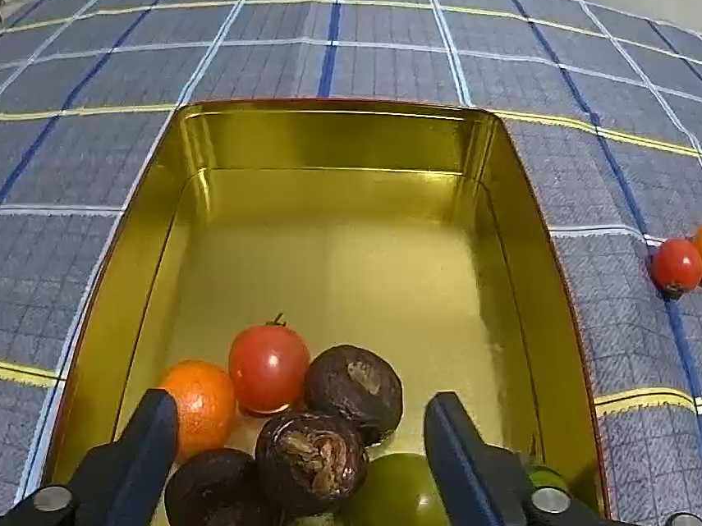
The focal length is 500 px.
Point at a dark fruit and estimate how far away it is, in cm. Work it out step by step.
Pixel: (353, 384)
Edge pixels: (311, 362), (400, 417)
Span in the image = sqrt((400 - 311)**2 + (417 - 362)**2) = 105 px
Actual span ~ 3.8 cm
Depth = focal length * actual span / span in the image = 500 * 3.8 / 105 = 18.1 cm
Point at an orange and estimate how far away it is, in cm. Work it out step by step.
Pixel: (198, 387)
Edge pixels: (188, 360), (212, 448)
Span in the image = sqrt((212 - 188)**2 + (448 - 360)**2) = 91 px
Actual span ~ 3.2 cm
Depth = focal length * actual span / span in the image = 500 * 3.2 / 91 = 17.6 cm
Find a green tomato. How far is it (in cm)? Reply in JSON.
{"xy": [394, 509], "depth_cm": 14.1}
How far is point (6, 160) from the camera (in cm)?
32.0
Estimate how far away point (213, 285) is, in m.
0.239
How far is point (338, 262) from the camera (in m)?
0.246
